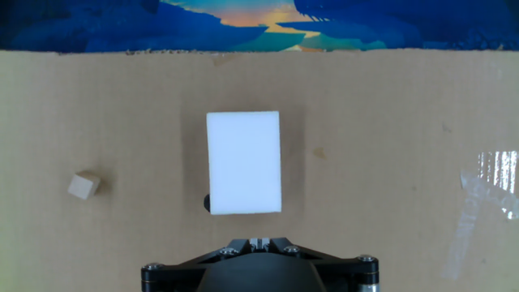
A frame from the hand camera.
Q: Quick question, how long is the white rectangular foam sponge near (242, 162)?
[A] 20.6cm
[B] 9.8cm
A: B
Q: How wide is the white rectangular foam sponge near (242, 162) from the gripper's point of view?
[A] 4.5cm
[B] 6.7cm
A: B
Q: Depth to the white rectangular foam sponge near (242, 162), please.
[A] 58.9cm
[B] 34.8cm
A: B
